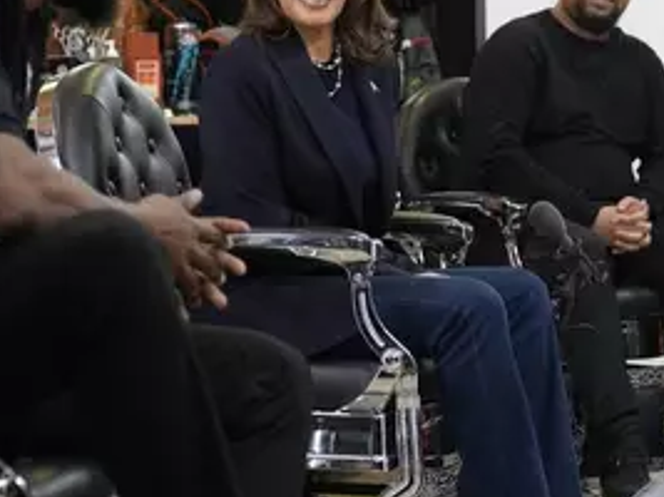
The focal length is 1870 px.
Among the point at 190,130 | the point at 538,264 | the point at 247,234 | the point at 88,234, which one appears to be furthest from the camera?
the point at 190,130

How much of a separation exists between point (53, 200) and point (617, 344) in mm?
2218

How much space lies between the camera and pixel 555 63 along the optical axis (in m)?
4.24

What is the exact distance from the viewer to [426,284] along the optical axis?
2805 mm

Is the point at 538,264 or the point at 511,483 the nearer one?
the point at 511,483

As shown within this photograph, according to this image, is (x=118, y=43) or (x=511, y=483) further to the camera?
(x=118, y=43)

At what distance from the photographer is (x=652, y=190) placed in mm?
4303

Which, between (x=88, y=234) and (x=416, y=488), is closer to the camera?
(x=88, y=234)

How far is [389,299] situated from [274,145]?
1.06 feet

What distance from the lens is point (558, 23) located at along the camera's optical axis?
4.36m

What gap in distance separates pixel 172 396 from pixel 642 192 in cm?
276

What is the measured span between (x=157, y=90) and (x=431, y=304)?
2.60 metres

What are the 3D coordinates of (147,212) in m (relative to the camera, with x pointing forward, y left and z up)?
(1.95, 0.19, 0.04)

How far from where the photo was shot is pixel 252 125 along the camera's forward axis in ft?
9.54

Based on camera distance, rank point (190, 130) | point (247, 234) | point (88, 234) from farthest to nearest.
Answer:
1. point (190, 130)
2. point (247, 234)
3. point (88, 234)

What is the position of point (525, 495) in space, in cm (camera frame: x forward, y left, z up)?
(271, -28, -35)

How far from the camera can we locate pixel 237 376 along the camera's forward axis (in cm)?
200

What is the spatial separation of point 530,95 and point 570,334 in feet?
2.08

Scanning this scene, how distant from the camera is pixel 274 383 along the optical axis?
2.04 m

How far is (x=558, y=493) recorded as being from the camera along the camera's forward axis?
2867 millimetres

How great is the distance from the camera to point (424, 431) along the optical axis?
9.06 feet

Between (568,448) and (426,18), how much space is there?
3023mm

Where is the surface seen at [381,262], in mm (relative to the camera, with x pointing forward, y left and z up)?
(2991, -79, -22)
